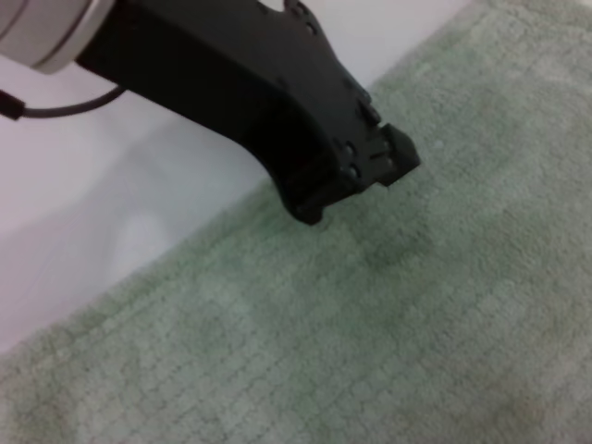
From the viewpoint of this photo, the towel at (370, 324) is 23.6 cm away.
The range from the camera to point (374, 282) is 24.5 cm.
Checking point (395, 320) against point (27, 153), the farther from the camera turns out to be point (27, 153).
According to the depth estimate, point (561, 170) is 25.9 cm from the camera.
